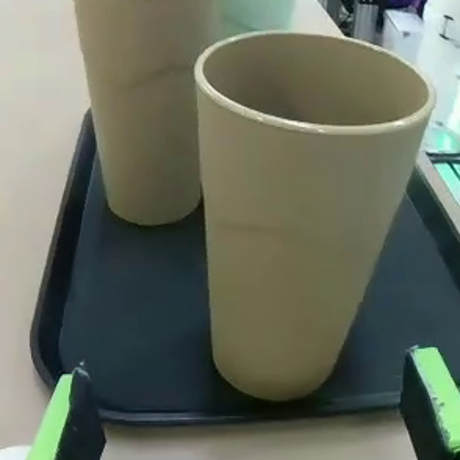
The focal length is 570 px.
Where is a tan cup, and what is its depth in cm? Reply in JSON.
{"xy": [301, 221], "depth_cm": 18.8}
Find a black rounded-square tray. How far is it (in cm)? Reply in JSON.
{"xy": [124, 302], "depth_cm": 32.1}
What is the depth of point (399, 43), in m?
1.915
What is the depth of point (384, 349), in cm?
29.5
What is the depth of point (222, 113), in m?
0.178
